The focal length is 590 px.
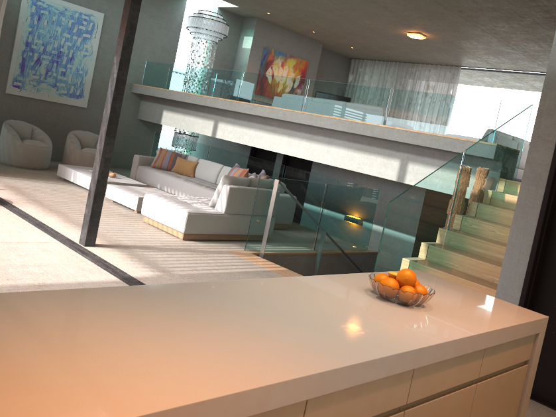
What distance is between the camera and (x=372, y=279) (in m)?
2.79

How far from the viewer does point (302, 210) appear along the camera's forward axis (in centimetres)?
813

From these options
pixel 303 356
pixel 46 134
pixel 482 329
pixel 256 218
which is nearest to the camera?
pixel 303 356

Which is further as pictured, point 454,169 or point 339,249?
point 339,249

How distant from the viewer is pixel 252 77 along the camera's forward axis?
10.7 m

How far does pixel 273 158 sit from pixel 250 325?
35.9 ft

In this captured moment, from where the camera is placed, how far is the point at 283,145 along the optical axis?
402 inches

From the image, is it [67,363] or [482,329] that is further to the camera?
[482,329]

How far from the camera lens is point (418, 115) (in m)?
8.32

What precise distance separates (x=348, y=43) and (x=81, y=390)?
50.2 ft

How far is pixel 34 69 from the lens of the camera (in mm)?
11471

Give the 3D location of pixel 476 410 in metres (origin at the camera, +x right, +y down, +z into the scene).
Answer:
(0.90, 0.91, 2.76)

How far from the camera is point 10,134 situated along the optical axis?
406 inches

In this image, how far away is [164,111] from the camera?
12.7 m

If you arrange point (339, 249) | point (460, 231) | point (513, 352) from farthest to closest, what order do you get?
point (339, 249), point (460, 231), point (513, 352)

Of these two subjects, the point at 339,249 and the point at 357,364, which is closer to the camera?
the point at 357,364

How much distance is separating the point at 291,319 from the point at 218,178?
855 centimetres

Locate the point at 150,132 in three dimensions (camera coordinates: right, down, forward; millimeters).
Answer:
(-3023, -1794, 13786)

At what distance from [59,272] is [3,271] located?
460mm

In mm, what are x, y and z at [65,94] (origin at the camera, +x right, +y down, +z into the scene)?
(-4449, -2379, 12048)

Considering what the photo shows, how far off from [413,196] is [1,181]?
614 centimetres

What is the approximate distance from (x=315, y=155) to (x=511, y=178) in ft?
10.5

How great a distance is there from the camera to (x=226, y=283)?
249 centimetres
